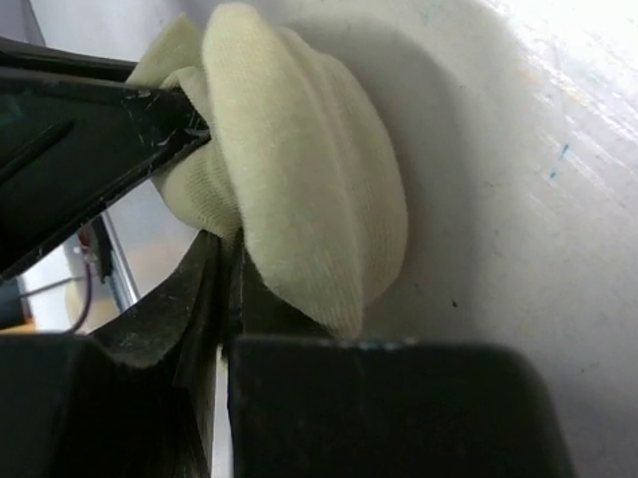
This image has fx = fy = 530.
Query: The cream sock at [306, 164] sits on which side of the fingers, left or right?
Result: Should be right.
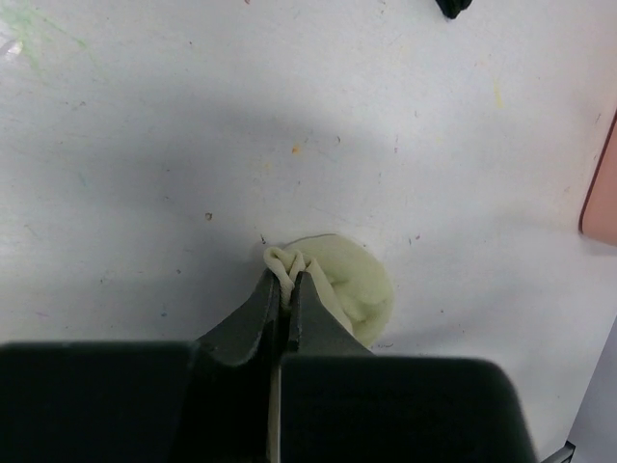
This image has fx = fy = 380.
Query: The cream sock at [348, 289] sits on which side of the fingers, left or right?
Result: Should be right.
